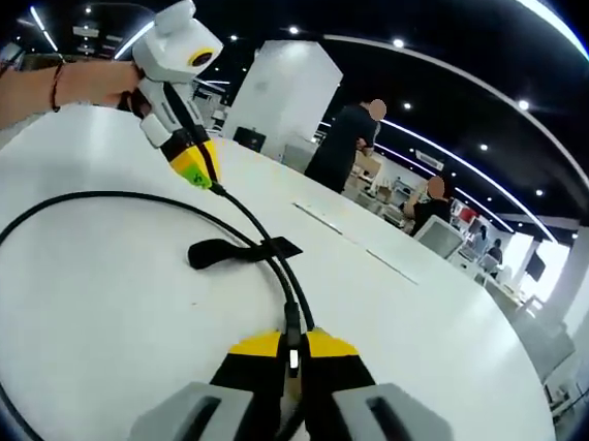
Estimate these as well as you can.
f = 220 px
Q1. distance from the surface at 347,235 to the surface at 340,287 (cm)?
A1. Around 19.5 cm

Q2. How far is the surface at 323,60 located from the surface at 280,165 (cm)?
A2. Around 249.3 cm

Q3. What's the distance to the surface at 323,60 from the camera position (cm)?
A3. Around 244.3 cm

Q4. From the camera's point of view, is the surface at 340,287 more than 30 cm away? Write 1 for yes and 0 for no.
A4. 0

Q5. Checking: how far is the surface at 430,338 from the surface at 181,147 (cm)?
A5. Around 32.5 cm

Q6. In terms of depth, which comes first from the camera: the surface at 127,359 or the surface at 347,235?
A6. The surface at 127,359

